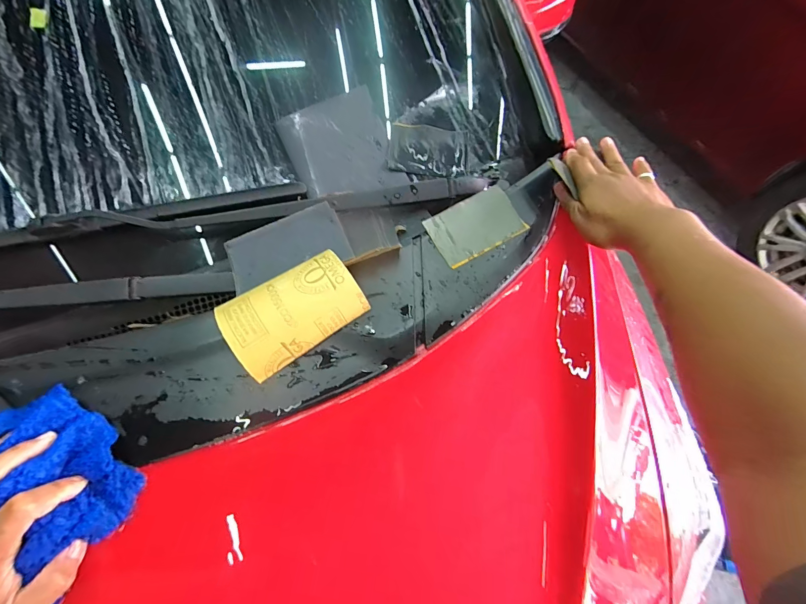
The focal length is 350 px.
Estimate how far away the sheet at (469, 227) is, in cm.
43.9
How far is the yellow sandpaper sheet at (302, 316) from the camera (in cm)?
37.9
